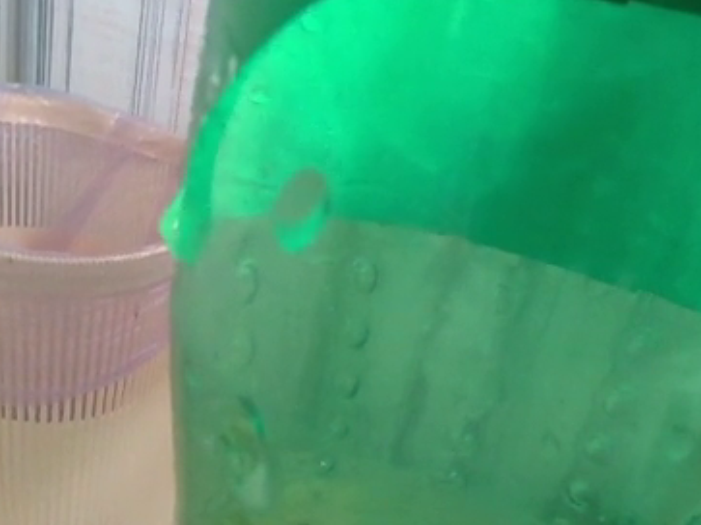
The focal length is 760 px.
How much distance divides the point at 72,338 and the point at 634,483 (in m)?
0.365

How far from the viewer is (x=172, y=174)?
22.55 inches

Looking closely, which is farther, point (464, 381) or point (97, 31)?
point (97, 31)

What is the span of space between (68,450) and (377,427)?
0.404 meters

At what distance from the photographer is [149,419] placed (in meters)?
0.457

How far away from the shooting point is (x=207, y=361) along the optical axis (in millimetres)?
64

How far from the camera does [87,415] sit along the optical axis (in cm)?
41.1

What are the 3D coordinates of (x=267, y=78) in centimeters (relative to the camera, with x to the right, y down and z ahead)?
(-0.6, -1.5, 6.2)

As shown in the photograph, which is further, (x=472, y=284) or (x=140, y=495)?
(x=140, y=495)

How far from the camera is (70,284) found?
1.192 feet

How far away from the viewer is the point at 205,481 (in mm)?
64

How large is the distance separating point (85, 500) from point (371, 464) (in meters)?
0.437

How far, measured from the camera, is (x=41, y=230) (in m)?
0.615

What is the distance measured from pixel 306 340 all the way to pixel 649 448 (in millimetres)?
27

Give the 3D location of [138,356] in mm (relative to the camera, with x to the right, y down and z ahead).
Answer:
(-114, 51, 412)

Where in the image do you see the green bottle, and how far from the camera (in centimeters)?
[559,446], 5.3 centimeters

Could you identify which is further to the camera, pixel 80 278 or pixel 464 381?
pixel 80 278

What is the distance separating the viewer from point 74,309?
37.2cm
